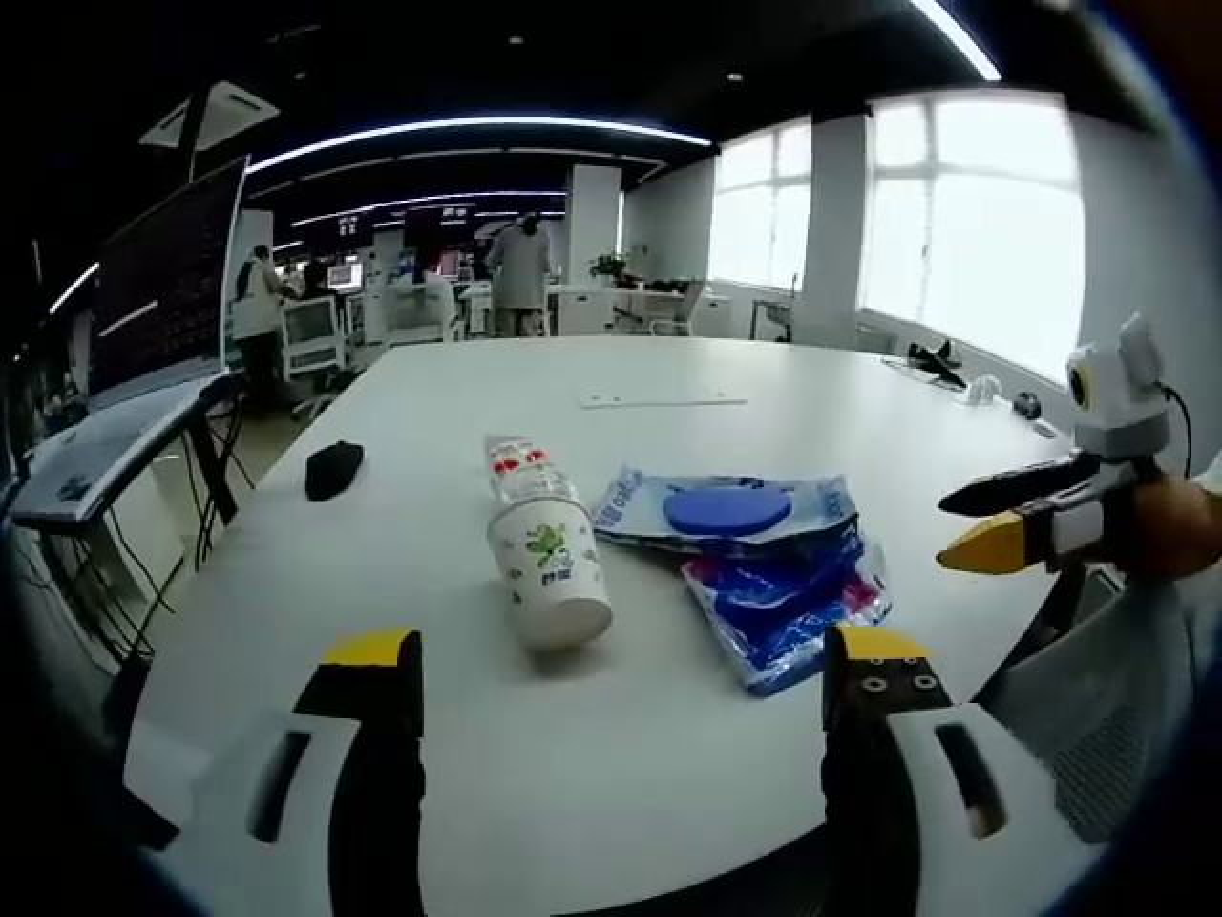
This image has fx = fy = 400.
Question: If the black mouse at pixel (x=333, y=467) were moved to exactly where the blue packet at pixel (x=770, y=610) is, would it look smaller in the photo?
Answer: no

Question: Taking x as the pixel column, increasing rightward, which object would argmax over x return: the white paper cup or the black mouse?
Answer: the white paper cup

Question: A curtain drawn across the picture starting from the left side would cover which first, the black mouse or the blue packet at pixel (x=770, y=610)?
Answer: the black mouse

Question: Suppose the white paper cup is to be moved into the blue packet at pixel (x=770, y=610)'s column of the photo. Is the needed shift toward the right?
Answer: yes

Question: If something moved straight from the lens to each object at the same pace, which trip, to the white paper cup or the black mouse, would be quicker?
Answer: the white paper cup

